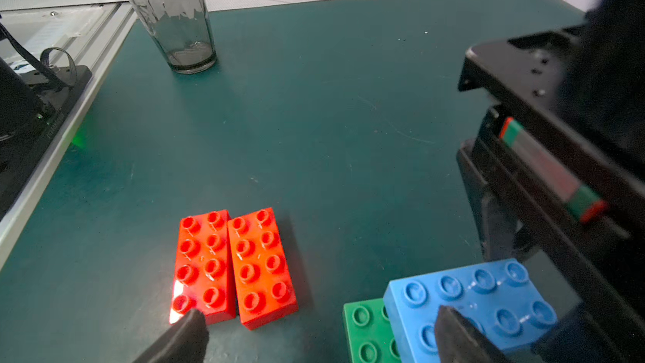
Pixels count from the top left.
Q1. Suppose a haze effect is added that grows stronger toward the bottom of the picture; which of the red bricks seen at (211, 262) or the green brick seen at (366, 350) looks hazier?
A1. the green brick

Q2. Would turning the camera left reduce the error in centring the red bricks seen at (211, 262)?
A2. yes

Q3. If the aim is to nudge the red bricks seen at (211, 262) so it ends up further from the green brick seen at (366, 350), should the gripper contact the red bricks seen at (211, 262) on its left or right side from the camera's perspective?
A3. right

